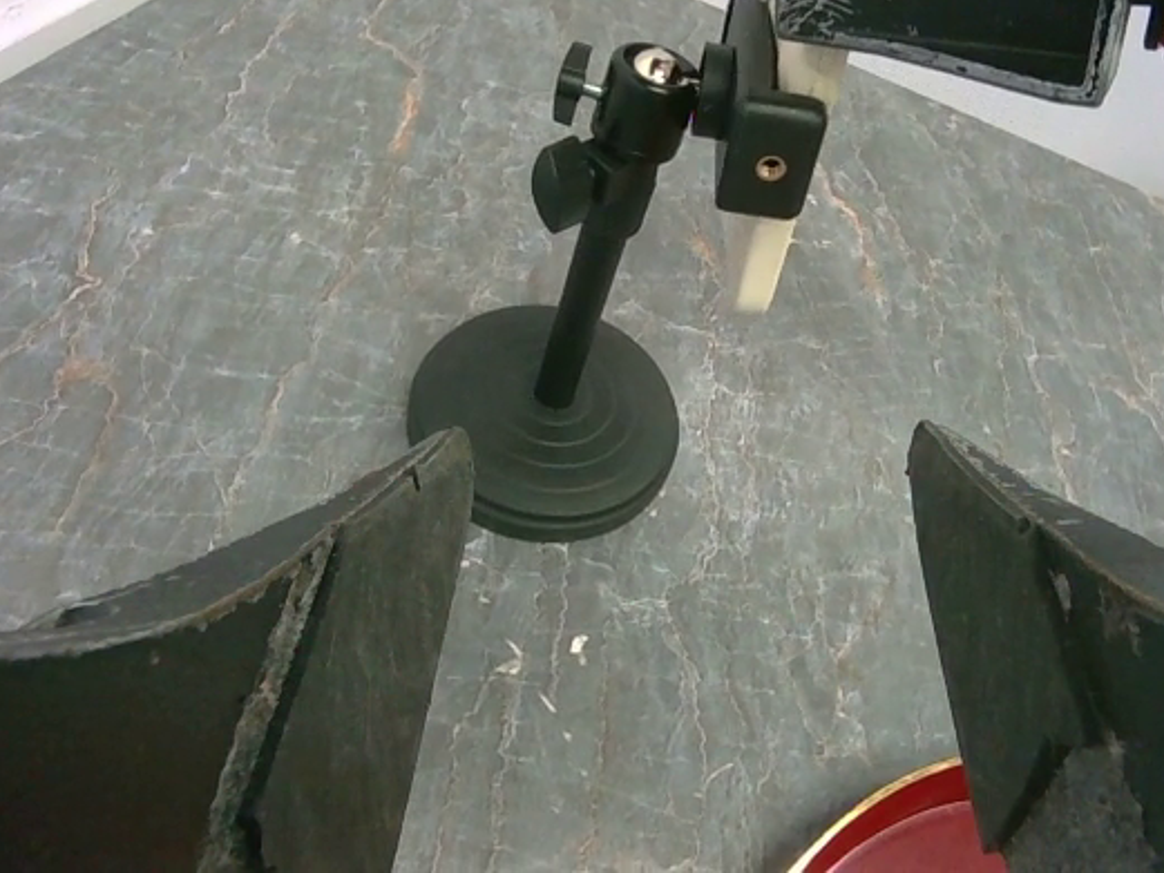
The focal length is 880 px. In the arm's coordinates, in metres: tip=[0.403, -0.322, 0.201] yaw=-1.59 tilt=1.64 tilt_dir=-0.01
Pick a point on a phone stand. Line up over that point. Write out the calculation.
Phone stand: pixel (577, 338)
Going straight down, the gripper lands at: (560, 787)
Error right in the image ≈ -0.016 m
Error up in the image ≈ 0.135 m
Image right, in the arm's axes = (cos(yaw), sin(yaw)) = (cos(-1.59), sin(-1.59)) = (-0.019, -1.000)
Image up, in the arm's axes = (-sin(yaw), cos(yaw)) = (1.000, -0.019)
Move = error right × image right + error up × image up = -0.016 × (-0.019, -1.000) + 0.135 × (1.000, -0.019) = (0.135, 0.013) m
New position = tip + move = (0.403, -0.322) + (0.135, 0.013) = (0.538, -0.309) m
Distance to move = √(0.135² + 0.013²) = 0.136 m
Lined up to begin with (within 0.02 m)? 0.136 ≥ 0.02, so no
